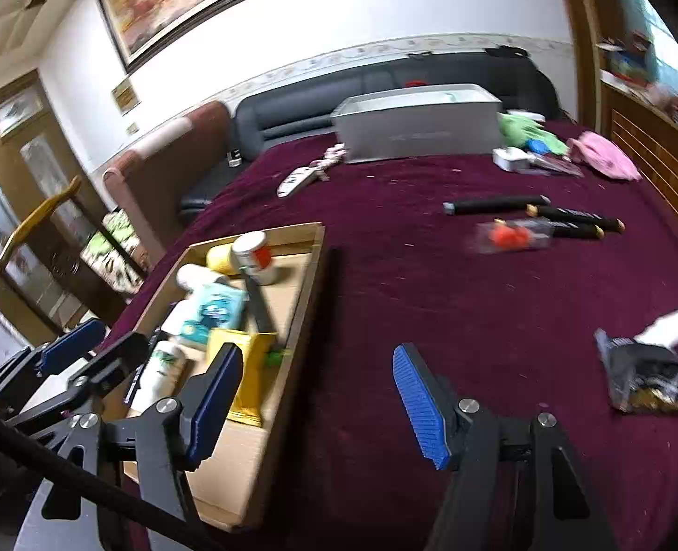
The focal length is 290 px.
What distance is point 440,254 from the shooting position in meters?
0.294

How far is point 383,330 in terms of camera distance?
0.246 metres

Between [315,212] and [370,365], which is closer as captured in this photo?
[370,365]

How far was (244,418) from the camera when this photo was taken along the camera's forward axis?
20.4 cm

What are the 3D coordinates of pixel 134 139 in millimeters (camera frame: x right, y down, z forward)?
(-1748, -1199, 1818)

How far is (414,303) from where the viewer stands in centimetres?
25.9

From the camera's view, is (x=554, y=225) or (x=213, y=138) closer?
(x=554, y=225)

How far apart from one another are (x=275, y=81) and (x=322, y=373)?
1806mm

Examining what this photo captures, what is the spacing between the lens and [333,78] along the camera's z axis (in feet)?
4.163

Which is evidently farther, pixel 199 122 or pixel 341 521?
pixel 199 122

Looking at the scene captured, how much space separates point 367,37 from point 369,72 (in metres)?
0.278

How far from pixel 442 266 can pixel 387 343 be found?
103mm

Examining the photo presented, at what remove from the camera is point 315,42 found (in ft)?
4.115

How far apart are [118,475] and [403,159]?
0.521 meters

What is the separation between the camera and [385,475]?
15.8 centimetres

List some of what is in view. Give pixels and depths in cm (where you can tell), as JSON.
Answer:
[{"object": "maroon cloth", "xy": [424, 268], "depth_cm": 28.5}, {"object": "dark packet", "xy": [648, 380]}]

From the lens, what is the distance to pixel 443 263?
28.2 centimetres

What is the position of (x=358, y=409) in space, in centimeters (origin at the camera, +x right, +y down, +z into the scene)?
(1.6, 10.0, 19.9)
